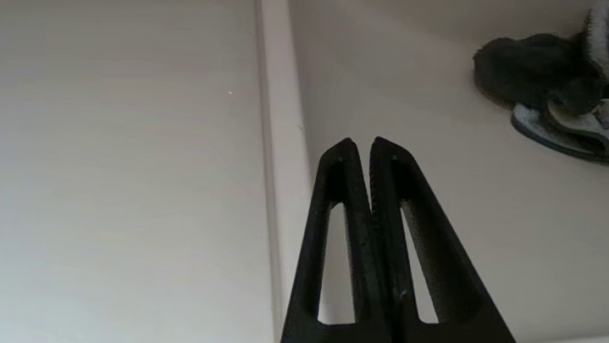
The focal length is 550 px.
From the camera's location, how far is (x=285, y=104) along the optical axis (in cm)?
29.3

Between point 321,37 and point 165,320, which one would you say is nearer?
point 165,320

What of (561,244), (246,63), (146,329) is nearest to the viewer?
(146,329)

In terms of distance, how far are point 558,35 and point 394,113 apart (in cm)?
16.2

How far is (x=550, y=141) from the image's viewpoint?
38.0 cm

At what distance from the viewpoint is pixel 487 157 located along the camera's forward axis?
1.241 ft

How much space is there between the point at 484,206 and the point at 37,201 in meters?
0.274

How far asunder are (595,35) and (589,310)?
18.7 centimetres

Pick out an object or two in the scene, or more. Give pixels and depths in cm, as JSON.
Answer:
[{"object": "towel", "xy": [569, 83], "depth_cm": 37.5}, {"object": "counter", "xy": [69, 168], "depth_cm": 34.4}]

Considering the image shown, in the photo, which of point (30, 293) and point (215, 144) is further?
point (215, 144)

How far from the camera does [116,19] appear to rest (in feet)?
1.441

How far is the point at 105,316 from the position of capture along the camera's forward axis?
0.918ft

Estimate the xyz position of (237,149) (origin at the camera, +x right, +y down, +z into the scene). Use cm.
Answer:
(-4.2, -1.4, 34.8)

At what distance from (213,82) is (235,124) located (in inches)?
1.79

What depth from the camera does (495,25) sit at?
0.437 meters

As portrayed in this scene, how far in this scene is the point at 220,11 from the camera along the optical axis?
0.438 meters

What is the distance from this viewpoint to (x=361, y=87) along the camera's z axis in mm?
394

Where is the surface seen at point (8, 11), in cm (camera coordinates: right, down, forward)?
(-24.0, -13.0, 45.2)
